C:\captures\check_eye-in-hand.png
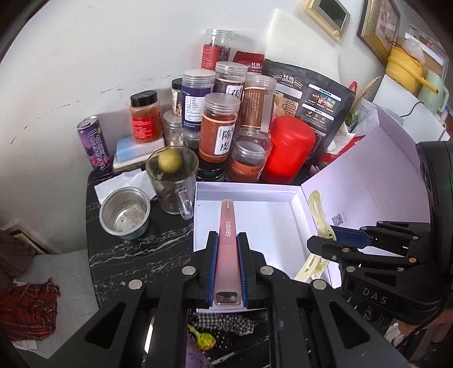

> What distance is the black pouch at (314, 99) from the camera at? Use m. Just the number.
0.333
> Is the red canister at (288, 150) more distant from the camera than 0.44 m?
nope
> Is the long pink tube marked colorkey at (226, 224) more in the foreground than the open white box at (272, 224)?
yep
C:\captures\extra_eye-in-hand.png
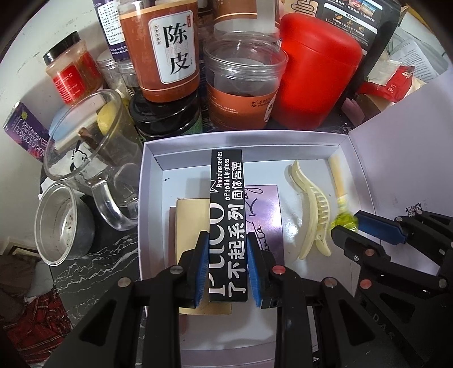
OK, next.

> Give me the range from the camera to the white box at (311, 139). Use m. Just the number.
0.164
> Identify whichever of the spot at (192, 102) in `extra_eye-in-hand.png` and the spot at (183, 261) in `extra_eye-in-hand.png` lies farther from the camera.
spot at (192, 102) in `extra_eye-in-hand.png`
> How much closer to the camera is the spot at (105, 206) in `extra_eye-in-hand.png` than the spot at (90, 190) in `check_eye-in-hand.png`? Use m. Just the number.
0.232
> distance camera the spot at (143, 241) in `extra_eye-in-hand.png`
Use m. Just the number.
0.121
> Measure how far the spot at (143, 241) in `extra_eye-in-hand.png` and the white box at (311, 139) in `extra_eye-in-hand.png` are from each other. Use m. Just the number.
0.188
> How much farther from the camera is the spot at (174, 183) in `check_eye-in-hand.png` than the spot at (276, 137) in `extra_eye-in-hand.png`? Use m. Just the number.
0.084
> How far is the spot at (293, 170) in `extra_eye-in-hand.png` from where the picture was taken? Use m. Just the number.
0.190
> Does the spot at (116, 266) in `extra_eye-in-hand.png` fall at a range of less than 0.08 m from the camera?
nope
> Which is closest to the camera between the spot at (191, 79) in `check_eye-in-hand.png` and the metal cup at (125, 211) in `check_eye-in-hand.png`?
spot at (191, 79) in `check_eye-in-hand.png`
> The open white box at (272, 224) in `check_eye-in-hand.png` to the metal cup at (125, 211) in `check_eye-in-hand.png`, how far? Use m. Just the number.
0.304
